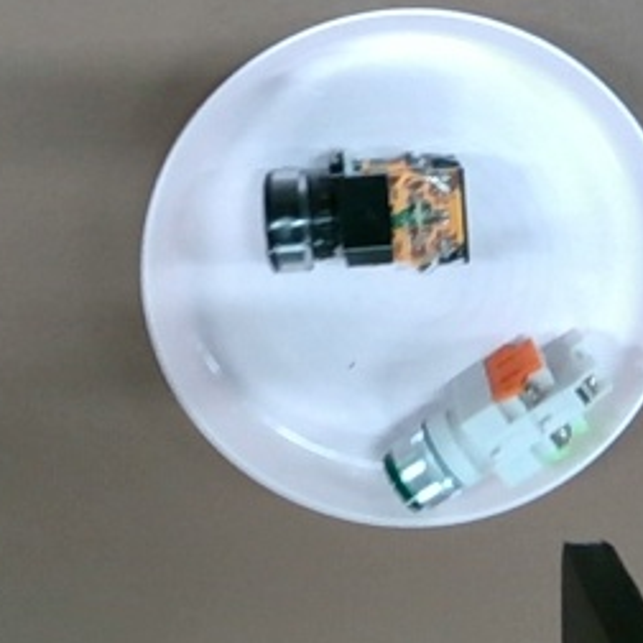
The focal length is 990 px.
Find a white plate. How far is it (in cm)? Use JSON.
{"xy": [304, 371], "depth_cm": 36.3}
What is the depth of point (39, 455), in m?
0.379
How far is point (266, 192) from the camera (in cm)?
32.3
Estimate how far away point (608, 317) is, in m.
0.351
